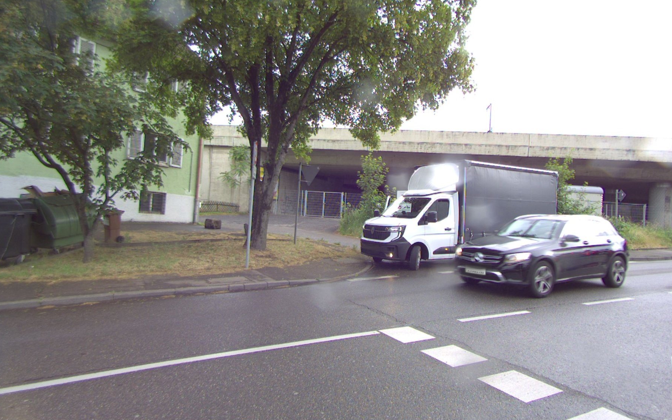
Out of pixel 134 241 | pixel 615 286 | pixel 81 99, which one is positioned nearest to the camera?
pixel 81 99

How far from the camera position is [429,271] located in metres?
10.5

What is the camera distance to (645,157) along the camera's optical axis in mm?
27674

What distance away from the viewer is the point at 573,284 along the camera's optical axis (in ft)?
27.6

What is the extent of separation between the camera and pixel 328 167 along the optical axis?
37.2 metres

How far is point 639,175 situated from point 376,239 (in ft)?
101

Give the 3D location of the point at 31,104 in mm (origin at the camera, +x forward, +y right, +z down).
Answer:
(8055, -6698, -2230)

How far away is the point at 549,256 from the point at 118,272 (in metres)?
9.10

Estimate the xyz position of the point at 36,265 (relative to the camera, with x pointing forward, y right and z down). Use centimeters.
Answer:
(789, -649, 116)

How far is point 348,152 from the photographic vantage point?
33126mm

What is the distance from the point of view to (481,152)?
30522 millimetres

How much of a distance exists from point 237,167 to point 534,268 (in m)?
26.2

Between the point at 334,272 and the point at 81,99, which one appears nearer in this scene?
the point at 81,99

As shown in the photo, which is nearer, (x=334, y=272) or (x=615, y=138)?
(x=334, y=272)

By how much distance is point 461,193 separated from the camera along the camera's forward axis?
11.3 m

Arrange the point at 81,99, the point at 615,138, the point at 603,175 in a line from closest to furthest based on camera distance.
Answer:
1. the point at 81,99
2. the point at 615,138
3. the point at 603,175

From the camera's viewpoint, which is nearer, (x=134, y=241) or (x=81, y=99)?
(x=81, y=99)

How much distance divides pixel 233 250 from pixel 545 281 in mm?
7924

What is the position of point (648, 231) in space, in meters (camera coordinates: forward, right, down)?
(21.78, 18.41, 1.19)

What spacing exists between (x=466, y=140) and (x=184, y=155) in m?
21.4

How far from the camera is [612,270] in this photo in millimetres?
8765

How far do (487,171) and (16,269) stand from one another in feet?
40.9

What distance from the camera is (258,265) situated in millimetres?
9379
